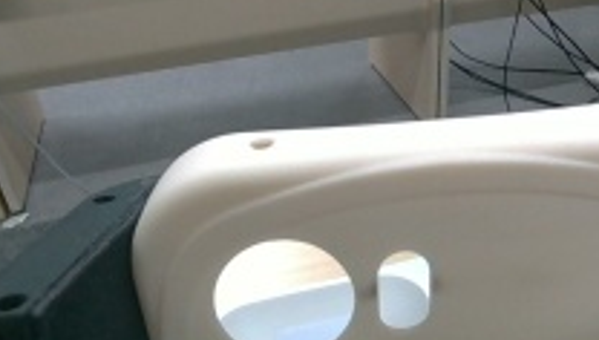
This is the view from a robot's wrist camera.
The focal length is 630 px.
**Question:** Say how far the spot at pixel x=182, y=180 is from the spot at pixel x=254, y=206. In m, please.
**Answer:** 0.009 m

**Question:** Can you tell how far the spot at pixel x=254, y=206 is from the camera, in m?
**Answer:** 0.076 m

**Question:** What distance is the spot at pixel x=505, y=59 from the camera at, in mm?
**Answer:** 2215 mm

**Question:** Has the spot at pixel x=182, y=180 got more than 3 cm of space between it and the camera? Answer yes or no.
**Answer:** yes

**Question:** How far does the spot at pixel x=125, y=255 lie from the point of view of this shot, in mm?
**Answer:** 82 mm

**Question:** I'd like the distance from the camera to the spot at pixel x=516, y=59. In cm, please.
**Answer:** 220.6 cm

